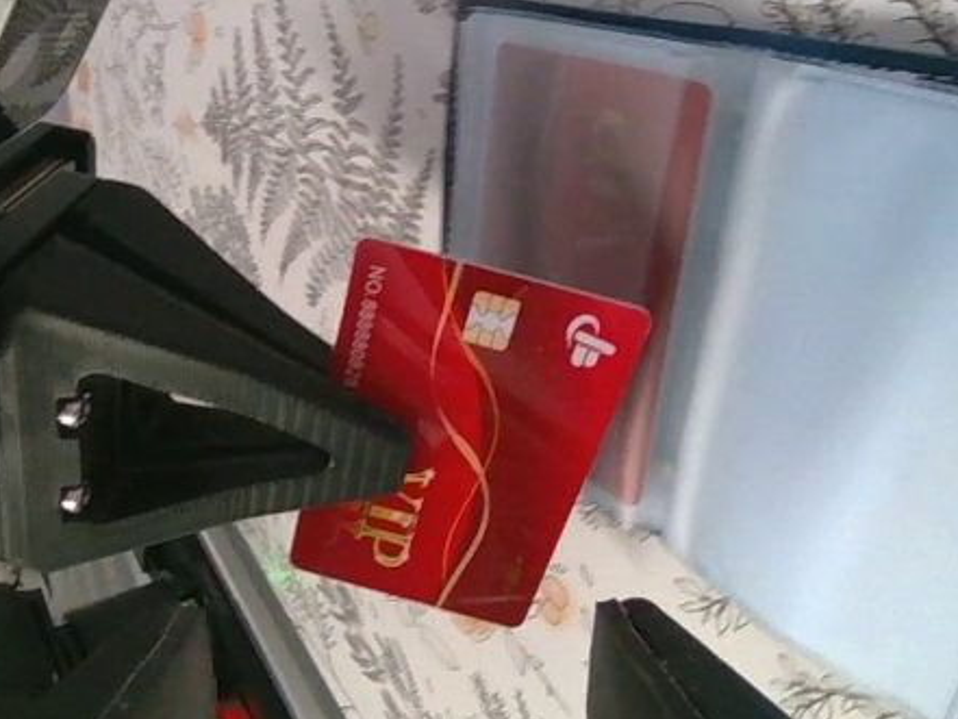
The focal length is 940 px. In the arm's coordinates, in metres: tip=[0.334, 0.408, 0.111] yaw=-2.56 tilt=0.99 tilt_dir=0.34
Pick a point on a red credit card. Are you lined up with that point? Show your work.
Red credit card: pixel (479, 431)
Going straight down, the gripper lands at: (903, 455)
Gap right in the picture ≈ -0.065 m
Gap up in the picture ≈ -0.010 m, after correcting for the viewing angle (in raw pixels, the point is above the landing spot)
Picture right, in the arm's axes = (cos(yaw), sin(yaw)) = (cos(-2.56), sin(-2.56)) = (-0.836, -0.549)
Picture up, in the arm's axes = (-sin(yaw), cos(yaw)) = (0.549, -0.836)
Move = gap right × picture right + gap up × picture up = -0.065 × (-0.836, -0.549) + (-0.010) × (0.549, -0.836) = (0.049, 0.044) m
Target = tip + move = (0.334, 0.408) + (0.049, 0.044) = (0.383, 0.452) m
Distance to move = √(0.049² + 0.044²) = 0.066 m
Lined up (within 0.02 m)? 0.066 ≥ 0.02, so no
